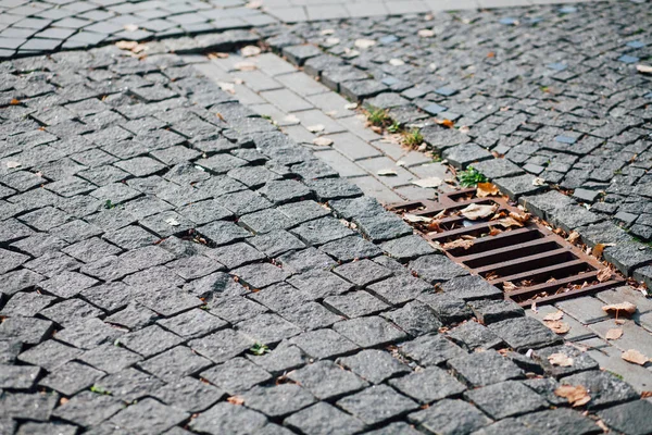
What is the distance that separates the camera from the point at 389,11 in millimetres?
8523

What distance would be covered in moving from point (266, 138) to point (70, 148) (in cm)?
136

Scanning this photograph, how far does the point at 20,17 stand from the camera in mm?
7770

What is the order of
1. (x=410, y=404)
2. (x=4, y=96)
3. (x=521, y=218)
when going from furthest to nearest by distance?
(x=4, y=96)
(x=521, y=218)
(x=410, y=404)

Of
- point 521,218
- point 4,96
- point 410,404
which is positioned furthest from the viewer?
point 4,96

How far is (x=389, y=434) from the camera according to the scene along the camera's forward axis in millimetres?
3506

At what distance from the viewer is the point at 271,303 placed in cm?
432

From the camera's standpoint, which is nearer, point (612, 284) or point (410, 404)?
point (410, 404)

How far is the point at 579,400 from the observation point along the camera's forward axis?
375 cm

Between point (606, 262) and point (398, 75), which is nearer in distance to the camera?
point (606, 262)

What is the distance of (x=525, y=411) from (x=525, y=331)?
0.65m

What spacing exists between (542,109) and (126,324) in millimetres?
3927

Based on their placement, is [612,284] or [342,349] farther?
[612,284]

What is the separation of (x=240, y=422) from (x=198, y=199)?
2.03 m

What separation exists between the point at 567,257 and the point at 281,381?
208 cm

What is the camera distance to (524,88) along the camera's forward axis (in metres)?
6.96

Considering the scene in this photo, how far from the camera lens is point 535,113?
6562 millimetres

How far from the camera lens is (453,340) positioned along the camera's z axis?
4.13 meters

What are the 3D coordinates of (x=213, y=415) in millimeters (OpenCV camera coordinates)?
(-475, 838, 3562)

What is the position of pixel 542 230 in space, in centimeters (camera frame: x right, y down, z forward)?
(134, 8, 523)

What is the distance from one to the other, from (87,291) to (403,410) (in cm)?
177

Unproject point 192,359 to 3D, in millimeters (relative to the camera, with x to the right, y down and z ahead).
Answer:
(-615, 655, 3896)

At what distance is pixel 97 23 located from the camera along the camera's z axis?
784cm
